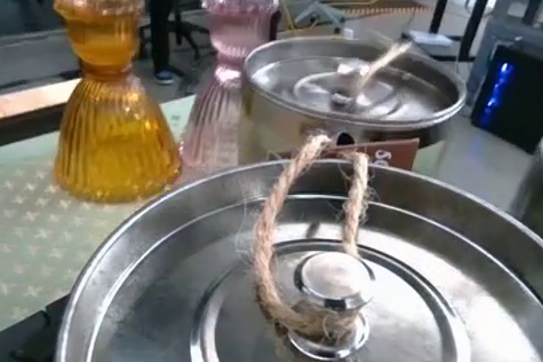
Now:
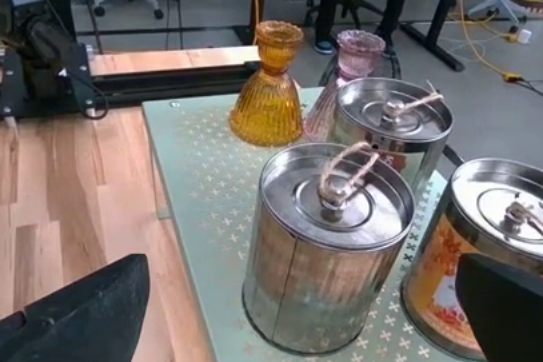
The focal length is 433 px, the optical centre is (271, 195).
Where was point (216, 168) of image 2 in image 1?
[46, 267]
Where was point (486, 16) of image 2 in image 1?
[310, 22]
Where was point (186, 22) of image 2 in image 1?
[1, 77]
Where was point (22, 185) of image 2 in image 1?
out of view
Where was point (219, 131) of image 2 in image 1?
[40, 196]
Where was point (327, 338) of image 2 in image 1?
out of view
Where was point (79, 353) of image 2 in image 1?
on the gripper
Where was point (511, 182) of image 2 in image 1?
out of view
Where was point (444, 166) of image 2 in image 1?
hidden
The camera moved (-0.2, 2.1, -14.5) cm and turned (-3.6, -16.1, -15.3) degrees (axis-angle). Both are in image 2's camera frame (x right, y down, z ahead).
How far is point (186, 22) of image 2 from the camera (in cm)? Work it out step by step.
Match in image 1: (1, 77)
Lens distortion: small
Corrected for the turn = (1, 77) rotated by (3.6, 16.1, 15.3) degrees = (182, 16)
Parallax in y = 16 − 22 = -6 px, too small to triangulate
Depth by eye ≈ 298.7 cm
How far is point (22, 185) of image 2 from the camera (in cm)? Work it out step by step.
Match in image 1: out of view, so can't triangulate
Depth by eye ≈ 51.7 cm
